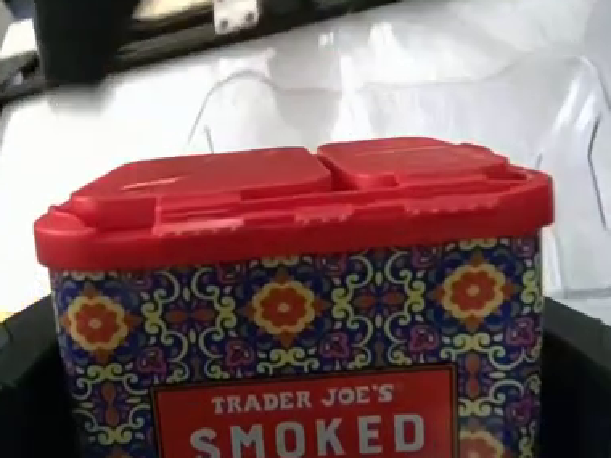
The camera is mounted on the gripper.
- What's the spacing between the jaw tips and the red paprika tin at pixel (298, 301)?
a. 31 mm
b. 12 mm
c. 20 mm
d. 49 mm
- d
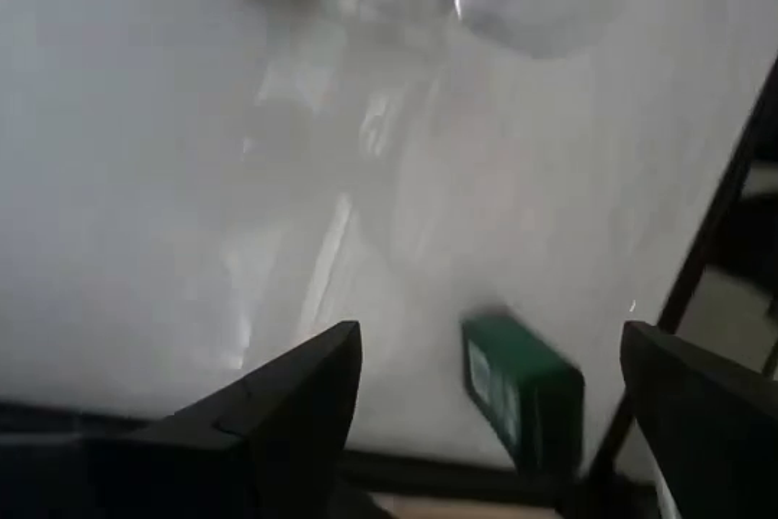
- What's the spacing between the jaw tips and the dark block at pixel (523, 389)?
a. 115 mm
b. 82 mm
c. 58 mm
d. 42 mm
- a
